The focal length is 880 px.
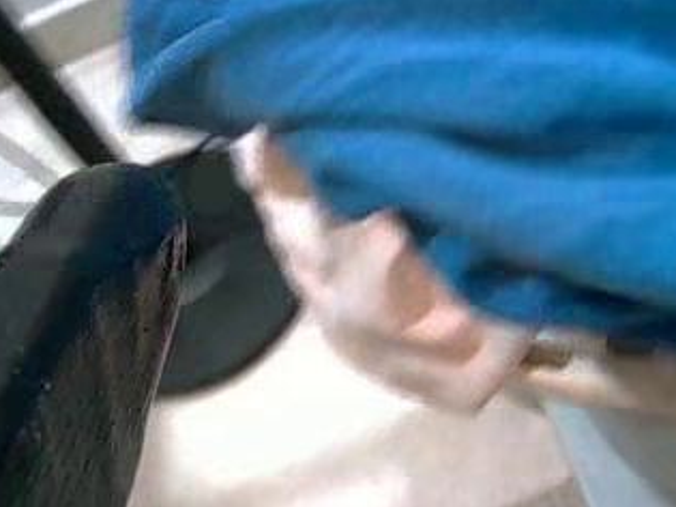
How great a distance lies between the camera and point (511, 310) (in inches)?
6.25

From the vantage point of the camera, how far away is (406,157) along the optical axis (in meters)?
0.155

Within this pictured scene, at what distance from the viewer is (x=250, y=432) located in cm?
81.9

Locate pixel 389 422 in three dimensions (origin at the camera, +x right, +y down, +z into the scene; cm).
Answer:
(4.7, 15.0, 78.8)

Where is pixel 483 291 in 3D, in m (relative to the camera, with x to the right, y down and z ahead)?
(0.027, 0.007, 0.160)

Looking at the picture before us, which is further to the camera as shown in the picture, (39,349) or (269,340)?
(269,340)

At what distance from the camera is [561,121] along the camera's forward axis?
0.459ft

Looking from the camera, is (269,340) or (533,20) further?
(269,340)

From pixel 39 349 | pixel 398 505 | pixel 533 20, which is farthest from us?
pixel 398 505

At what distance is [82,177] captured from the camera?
97 mm

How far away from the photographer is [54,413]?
6.8 centimetres

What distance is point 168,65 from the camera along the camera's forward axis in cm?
19.2

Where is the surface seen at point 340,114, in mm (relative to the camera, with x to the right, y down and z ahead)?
(0, -26, 164)

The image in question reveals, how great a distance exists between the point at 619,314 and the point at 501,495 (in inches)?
24.50

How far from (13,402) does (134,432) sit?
0.029m

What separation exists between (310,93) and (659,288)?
0.076m

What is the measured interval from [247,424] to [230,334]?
0.301ft

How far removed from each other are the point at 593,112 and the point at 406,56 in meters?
0.037

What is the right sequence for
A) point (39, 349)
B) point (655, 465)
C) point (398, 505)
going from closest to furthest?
point (39, 349), point (655, 465), point (398, 505)

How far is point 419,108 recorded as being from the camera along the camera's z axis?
15.4 centimetres

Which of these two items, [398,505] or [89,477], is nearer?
[89,477]

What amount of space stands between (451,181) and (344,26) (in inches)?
1.55

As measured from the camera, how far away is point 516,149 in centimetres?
14.7
